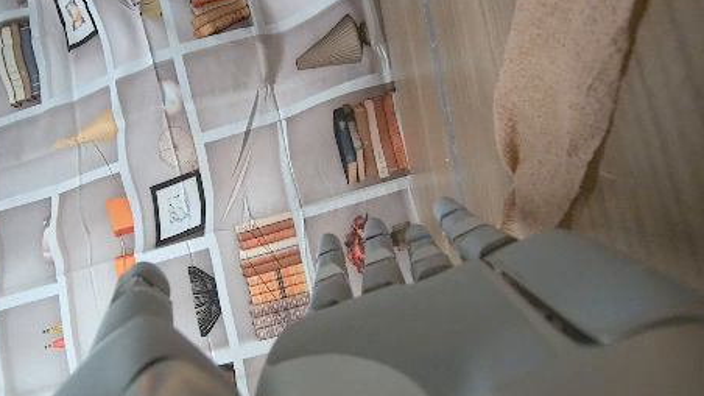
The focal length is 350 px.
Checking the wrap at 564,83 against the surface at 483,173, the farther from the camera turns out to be the surface at 483,173.
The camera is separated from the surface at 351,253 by 58.3 cm.
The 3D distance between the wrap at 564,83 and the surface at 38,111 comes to 86.5 cm.
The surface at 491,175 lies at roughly 24.6 cm from the camera.
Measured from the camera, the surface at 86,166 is 60.5 cm away.
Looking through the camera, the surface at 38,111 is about 63.4 cm away.
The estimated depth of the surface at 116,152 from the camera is 60.0 cm.
